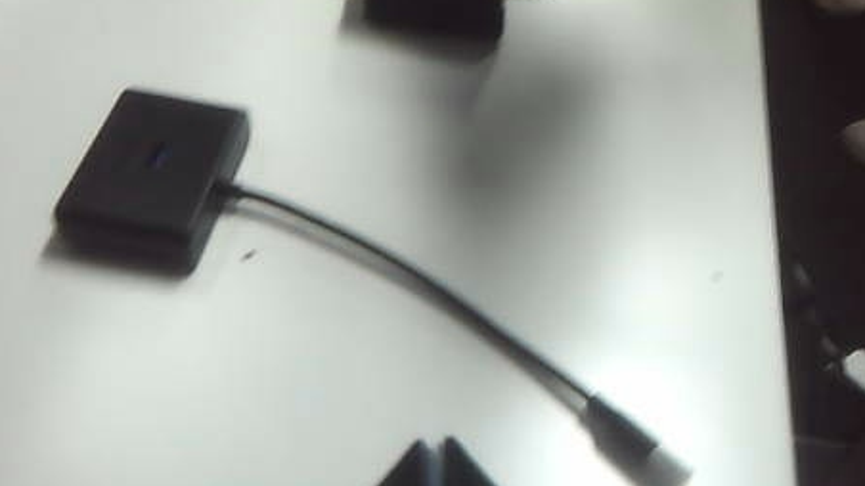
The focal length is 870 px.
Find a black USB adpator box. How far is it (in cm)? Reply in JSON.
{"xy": [138, 201], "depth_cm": 31.4}
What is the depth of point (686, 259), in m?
0.342
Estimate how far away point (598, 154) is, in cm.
37.6
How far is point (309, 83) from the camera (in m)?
0.388
